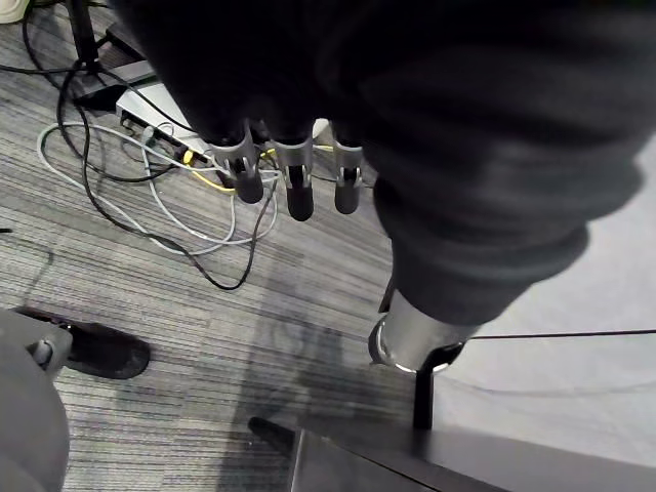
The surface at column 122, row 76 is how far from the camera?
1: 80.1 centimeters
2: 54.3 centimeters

2

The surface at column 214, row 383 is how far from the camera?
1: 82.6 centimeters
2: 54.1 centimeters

2

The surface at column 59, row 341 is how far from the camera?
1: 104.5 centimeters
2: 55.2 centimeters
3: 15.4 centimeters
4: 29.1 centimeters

4

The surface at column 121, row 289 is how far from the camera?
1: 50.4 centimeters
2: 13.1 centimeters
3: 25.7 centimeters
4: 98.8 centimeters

1

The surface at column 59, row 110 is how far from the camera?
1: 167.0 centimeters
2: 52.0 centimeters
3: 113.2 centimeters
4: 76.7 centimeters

2

